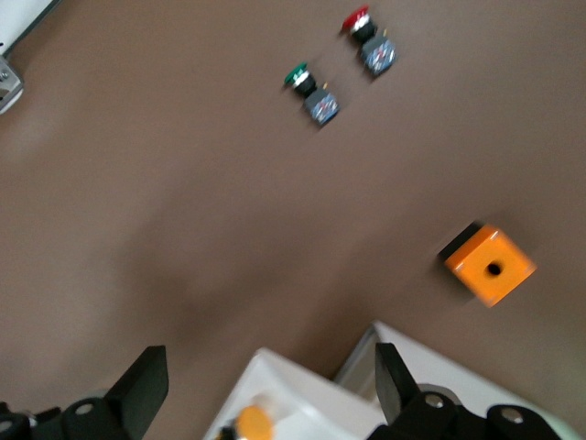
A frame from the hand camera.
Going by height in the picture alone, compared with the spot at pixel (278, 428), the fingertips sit higher.
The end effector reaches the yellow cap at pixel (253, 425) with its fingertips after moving 24 millimetres left, 129 millimetres down and 122 millimetres forward.
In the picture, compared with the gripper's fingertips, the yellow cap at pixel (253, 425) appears lower.
